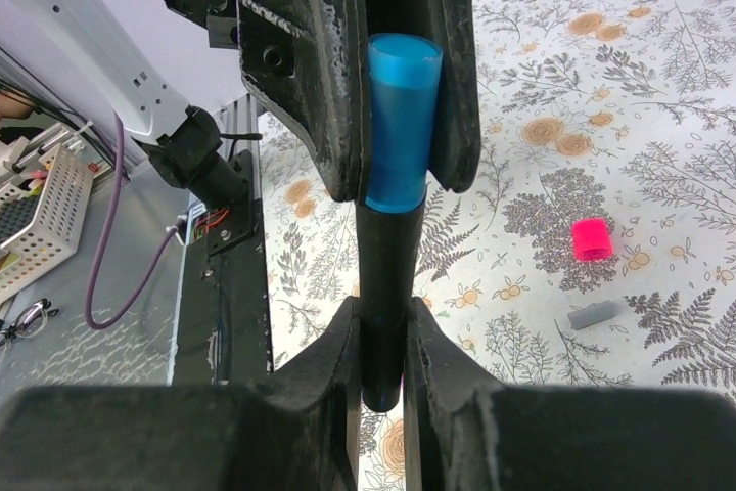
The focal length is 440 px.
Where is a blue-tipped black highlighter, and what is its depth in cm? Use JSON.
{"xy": [404, 55], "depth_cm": 8.2}
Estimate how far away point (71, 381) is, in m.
0.546
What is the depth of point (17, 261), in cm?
72.2
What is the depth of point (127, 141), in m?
0.838
